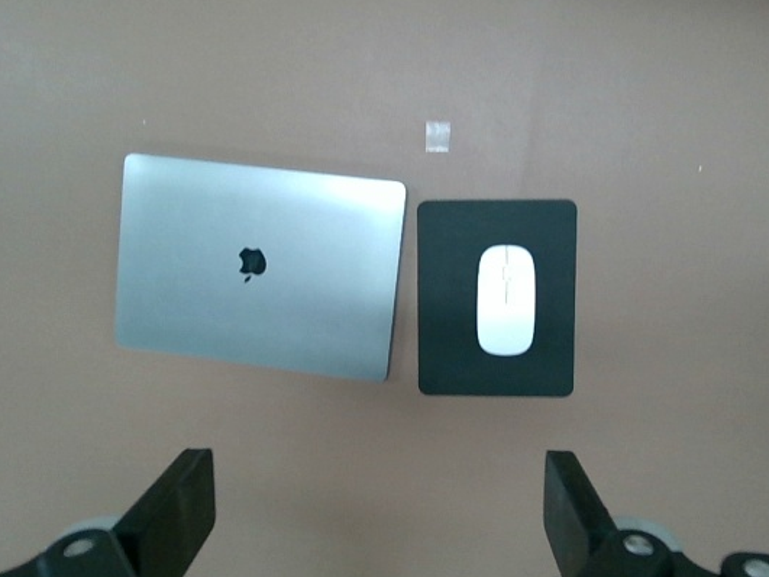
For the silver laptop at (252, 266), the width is 8.2 in.
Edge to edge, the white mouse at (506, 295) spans 2.4 in.
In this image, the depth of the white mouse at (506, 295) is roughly 23.0 in.
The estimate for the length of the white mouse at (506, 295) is 4.6 in.
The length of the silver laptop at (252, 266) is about 11.9 in.
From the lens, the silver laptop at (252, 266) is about 23.3 in away.
